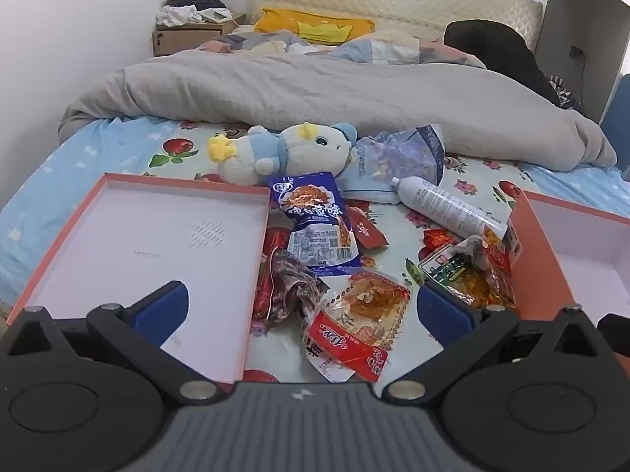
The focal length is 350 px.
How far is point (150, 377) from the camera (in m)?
0.061
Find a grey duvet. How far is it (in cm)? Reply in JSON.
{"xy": [328, 95], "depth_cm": 84.2}
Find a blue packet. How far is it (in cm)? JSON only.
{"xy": [316, 227], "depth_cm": 51.3}
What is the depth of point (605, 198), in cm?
77.2
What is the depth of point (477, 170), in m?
0.784
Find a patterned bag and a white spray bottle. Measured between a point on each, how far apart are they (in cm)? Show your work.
Patterned bag: at (399, 156), depth: about 65.1 cm
White spray bottle: at (446, 204), depth: about 58.1 cm
Offset across the image: about 11.2 cm
Depth offset = 65.1 - 58.1 = 7.0 cm
Total distance = sqrt(offset across the image^2 + depth offset^2) = sqrt(11.2^2 + 7.0^2) = 13.2 cm
